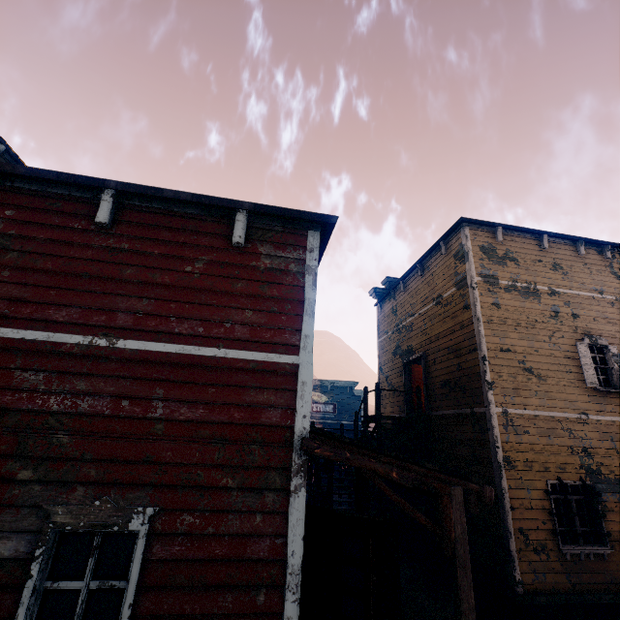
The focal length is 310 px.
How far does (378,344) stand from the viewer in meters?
17.1

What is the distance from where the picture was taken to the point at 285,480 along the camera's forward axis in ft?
11.4

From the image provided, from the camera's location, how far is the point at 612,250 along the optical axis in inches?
448

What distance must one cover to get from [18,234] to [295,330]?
3719 mm

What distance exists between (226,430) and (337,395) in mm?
28371

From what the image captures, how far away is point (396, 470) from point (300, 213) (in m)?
3.55

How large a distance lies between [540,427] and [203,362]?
9.32 m

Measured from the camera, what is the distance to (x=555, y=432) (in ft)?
28.0

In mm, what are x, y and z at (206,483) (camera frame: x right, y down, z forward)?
(-1112, 1875, 3342)

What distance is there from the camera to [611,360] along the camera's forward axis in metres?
9.61

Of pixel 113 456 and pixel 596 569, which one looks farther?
pixel 596 569

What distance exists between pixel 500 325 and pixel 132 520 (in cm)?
1004

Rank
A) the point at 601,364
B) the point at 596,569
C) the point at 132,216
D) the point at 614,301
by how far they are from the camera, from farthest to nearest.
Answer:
the point at 614,301
the point at 601,364
the point at 596,569
the point at 132,216

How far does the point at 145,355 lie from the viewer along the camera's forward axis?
3693 millimetres

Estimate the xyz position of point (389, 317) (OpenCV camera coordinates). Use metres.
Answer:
(4.12, 0.37, 15.99)

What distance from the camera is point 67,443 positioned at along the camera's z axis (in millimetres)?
3256

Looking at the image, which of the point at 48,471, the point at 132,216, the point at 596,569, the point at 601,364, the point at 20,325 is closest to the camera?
the point at 48,471

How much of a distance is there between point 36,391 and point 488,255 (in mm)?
11652

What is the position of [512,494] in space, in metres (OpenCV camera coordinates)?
(5.08, 4.62, 7.76)

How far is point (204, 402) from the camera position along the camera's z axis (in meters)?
3.62

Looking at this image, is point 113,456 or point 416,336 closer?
point 113,456

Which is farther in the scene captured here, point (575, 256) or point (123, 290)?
point (575, 256)

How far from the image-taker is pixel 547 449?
27.4 ft
